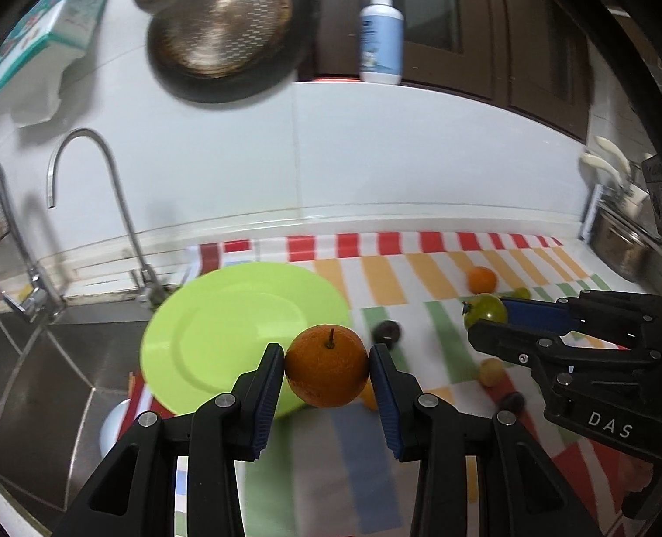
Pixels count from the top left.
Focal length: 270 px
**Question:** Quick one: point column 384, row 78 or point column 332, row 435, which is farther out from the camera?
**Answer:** point column 384, row 78

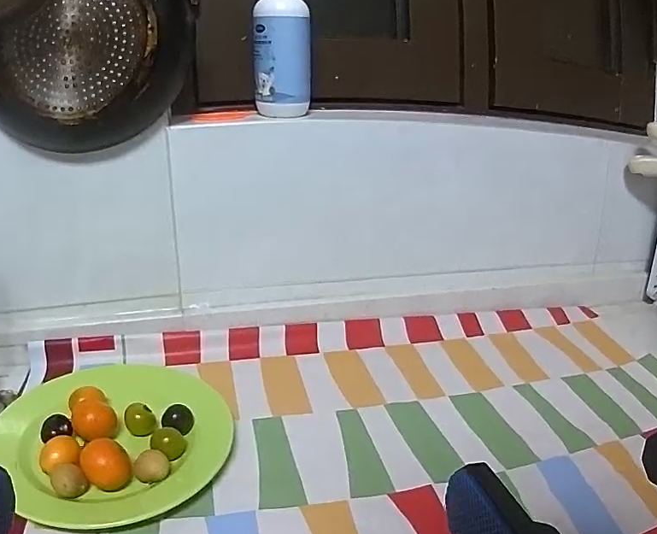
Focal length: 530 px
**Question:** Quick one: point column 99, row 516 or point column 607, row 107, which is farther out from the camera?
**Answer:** point column 607, row 107

